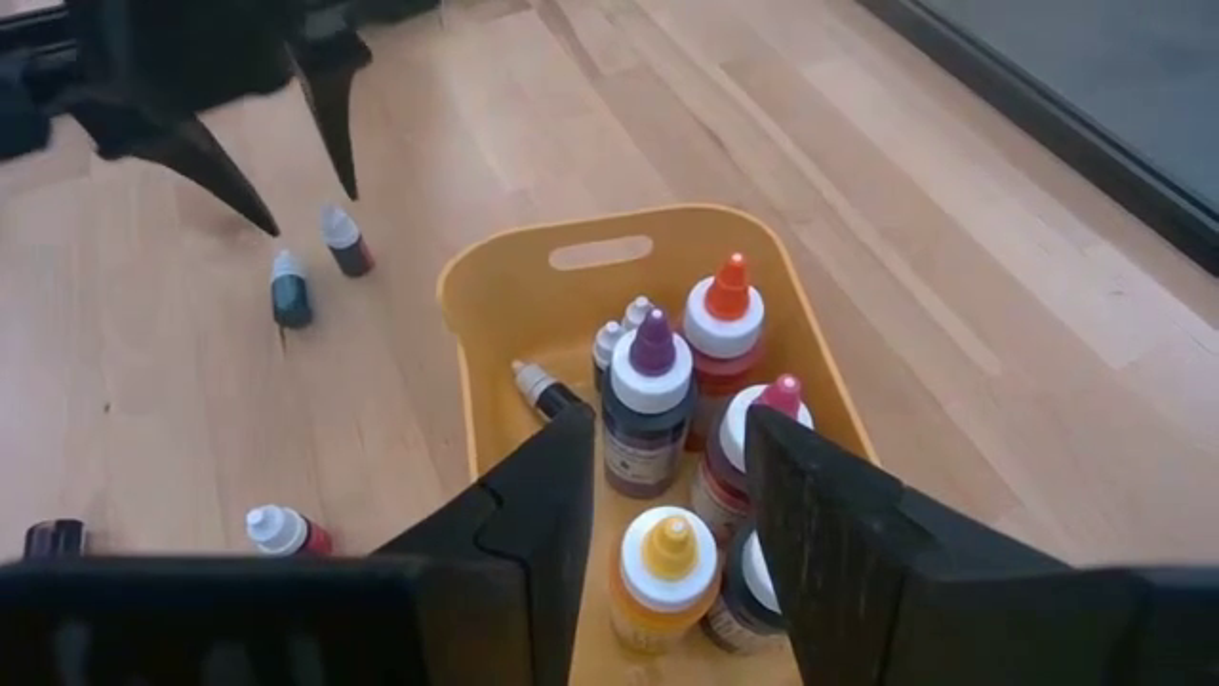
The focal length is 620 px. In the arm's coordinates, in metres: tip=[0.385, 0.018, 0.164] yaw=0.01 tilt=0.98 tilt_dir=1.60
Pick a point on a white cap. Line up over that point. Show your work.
White cap: at (667, 597)
Spot straight below the gripper: (658, 570)
Gap right in the picture ≈ 0.003 m
Gap up in the picture ≈ -0.006 m
Picture right, in the arm's axes = (cos(yaw), sin(yaw)) = (cos(0.01), sin(0.01)) = (1.000, 0.010)
Picture up, in the arm's axes = (-sin(yaw), cos(yaw)) = (-0.010, 1.000)
Move = gap right × picture right + gap up × picture up = 0.003 × (1.000, 0.010) + (-0.006) × (-0.010, 1.000) = (0.003, -0.006) m
New position = tip + move = (0.385, 0.018) + (0.003, -0.006) = (0.388, 0.012) m
Length of the move = √(0.003² + (-0.006)²) = 0.007 m
Lined up before the move (within 0.02 m)? 0.007 < 0.02, so yes
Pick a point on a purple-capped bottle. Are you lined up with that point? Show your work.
Purple-capped bottle: at (650, 382)
Spot straight below the gripper: (658, 570)
Gap right in the picture ≈ 0.000 m
Gap up in the picture ≈ 0.059 m
Picture right, in the arm's axes = (cos(yaw), sin(yaw)) = (cos(0.01), sin(0.01)) = (1.000, 0.010)
Picture up, in the arm's axes = (-sin(yaw), cos(yaw)) = (-0.010, 1.000)
Move = gap right × picture right + gap up × picture up = 0.000 × (1.000, 0.010) + 0.059 × (-0.010, 1.000) = (-0.001, 0.059) m
New position = tip + move = (0.385, 0.018) + (-0.001, 0.059) = (0.384, 0.077) m
Length of the move = √((-0.001)² + 0.059²) = 0.059 m
Lined up (within 0.02 m)? 0.059 ≥ 0.02, so no
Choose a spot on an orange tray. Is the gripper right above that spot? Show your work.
Orange tray: at (547, 279)
Spot straight below the gripper: (658, 570)
Gap right in the picture ≈ -0.043 m
Gap up in the picture ≈ 0.137 m
Picture right, in the arm's axes = (cos(yaw), sin(yaw)) = (cos(0.01), sin(0.01)) = (1.000, 0.010)
Picture up, in the arm's axes = (-sin(yaw), cos(yaw)) = (-0.010, 1.000)
Move = gap right × picture right + gap up × picture up = -0.043 × (1.000, 0.010) + 0.137 × (-0.010, 1.000) = (-0.044, 0.137) m
New position = tip + move = (0.385, 0.018) + (-0.044, 0.137) = (0.341, 0.155) m
Length of the move = √((-0.044)² + 0.137²) = 0.144 m
Lined up (within 0.02 m)? 0.144 ≥ 0.02, so no
